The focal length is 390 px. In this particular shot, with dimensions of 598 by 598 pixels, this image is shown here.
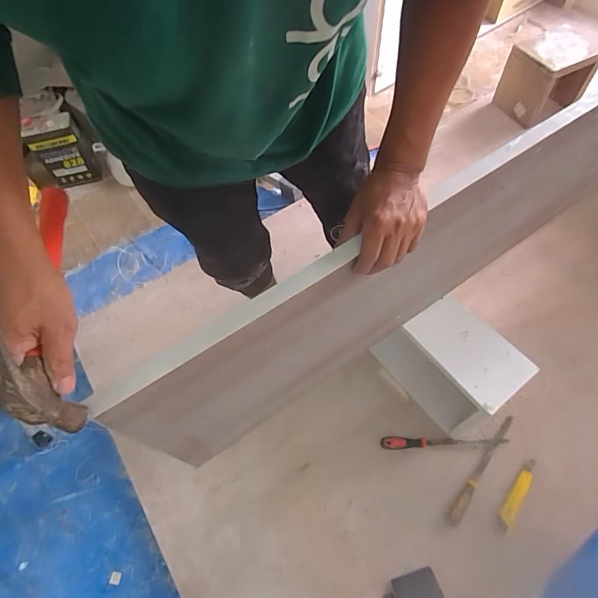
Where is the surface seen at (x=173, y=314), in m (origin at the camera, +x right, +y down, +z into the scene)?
(-0.374, 0.045, 1.166)

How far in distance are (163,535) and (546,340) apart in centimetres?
109.3

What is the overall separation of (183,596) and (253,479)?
0.27m

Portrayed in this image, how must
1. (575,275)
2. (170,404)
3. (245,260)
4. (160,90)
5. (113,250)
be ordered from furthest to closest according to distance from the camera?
1. (113,250)
2. (575,275)
3. (245,260)
4. (170,404)
5. (160,90)

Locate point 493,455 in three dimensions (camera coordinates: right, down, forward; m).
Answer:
(0.463, 0.374, 0.934)

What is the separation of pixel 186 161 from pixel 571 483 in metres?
1.04

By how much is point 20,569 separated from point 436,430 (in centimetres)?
103.2

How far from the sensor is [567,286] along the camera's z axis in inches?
45.87

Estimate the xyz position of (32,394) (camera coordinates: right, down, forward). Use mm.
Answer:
(-212, 77, 313)

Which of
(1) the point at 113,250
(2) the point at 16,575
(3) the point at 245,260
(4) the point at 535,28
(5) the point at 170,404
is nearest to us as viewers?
(5) the point at 170,404

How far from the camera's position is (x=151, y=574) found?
89.4 centimetres

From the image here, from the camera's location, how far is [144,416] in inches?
18.02

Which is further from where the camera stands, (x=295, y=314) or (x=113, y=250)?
(x=113, y=250)

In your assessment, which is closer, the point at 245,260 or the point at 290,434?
the point at 245,260

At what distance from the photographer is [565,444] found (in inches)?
36.54

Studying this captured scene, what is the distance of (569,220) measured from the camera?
1.25m

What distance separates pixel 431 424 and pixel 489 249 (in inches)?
17.84

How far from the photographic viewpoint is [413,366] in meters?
1.06

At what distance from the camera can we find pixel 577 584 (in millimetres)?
832

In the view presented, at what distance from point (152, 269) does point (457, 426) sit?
40.10 inches

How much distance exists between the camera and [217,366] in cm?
47.6

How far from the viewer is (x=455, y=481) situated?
91.4 cm

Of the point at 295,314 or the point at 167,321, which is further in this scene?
the point at 167,321
